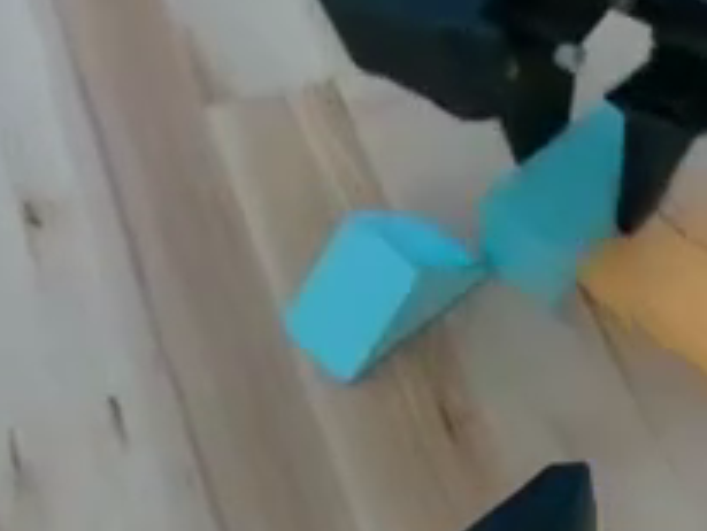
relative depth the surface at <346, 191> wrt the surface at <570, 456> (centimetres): 6.1
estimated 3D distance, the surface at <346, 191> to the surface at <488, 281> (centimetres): 5.7
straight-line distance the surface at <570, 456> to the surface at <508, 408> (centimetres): 2.4
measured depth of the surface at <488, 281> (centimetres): 35.3
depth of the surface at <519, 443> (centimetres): 32.0
